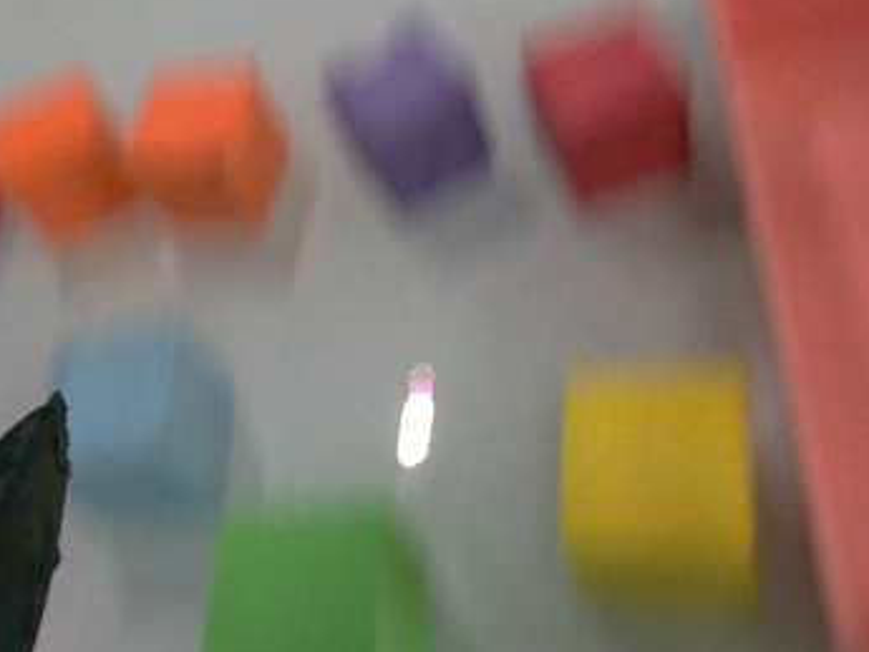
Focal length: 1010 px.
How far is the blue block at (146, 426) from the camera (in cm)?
41.0
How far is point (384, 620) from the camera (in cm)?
32.0
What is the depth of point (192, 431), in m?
0.414
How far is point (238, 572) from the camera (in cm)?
33.8
